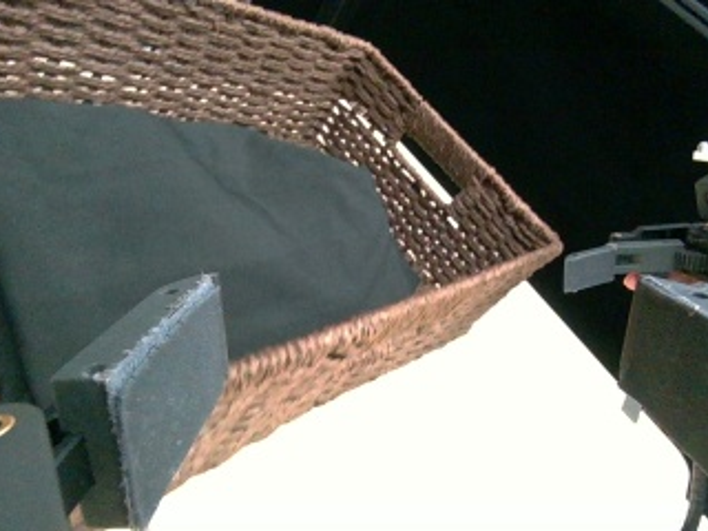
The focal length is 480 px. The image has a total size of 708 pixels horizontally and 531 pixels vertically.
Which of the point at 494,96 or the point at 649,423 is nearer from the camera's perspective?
the point at 649,423

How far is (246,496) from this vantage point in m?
0.24

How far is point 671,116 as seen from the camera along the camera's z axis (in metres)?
1.11

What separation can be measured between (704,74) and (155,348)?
4.465 ft

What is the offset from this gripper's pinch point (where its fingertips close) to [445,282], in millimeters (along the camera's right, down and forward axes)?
(67, 9, 320)

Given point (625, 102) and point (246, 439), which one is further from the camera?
point (625, 102)

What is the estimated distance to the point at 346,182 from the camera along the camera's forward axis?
372 millimetres

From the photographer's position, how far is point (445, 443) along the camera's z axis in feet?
1.09

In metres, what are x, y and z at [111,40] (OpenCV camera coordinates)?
(-0.154, -0.143, 0.312)

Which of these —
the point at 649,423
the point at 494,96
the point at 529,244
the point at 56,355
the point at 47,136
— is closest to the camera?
the point at 56,355

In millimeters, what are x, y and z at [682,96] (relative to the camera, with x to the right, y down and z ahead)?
(782, -403, 1086)

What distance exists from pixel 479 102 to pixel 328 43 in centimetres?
108.3

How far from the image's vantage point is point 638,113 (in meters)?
1.16

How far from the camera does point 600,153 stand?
123.1 centimetres

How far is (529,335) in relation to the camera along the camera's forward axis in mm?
496

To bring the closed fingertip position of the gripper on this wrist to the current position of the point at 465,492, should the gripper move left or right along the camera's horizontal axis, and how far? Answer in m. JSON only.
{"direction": "right", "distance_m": 0.057}

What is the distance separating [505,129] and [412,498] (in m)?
1.26

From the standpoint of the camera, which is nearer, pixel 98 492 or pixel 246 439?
pixel 98 492

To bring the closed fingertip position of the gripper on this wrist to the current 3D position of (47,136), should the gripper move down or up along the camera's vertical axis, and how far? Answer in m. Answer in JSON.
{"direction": "up", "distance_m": 0.065}

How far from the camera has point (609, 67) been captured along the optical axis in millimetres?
1167

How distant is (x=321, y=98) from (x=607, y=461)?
0.43 meters

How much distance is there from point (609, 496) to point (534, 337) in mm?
163

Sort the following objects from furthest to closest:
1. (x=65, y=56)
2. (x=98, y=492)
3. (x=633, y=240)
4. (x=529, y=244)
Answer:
(x=529, y=244) → (x=633, y=240) → (x=65, y=56) → (x=98, y=492)

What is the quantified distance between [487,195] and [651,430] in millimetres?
332

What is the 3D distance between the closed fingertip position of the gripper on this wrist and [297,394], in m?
0.13

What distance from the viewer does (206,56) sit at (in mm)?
360

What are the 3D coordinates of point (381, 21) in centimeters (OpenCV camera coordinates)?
(9.0, -77.4, 150.6)
